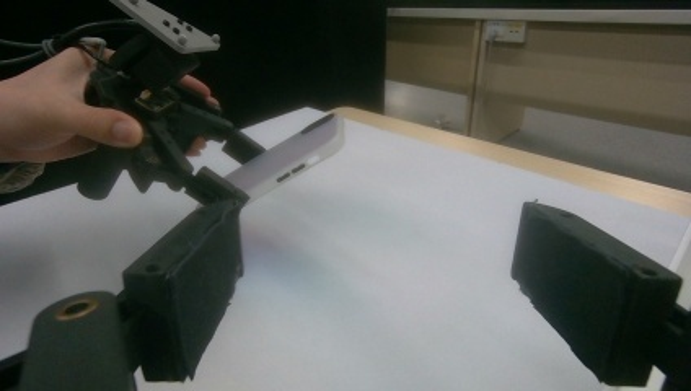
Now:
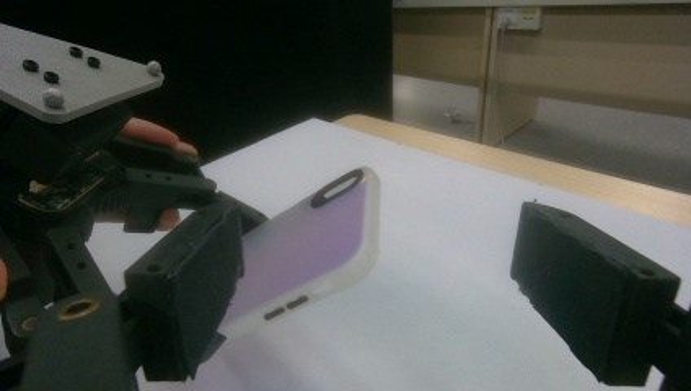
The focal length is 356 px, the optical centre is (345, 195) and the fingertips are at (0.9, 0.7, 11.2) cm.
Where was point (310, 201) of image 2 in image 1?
[300, 131]
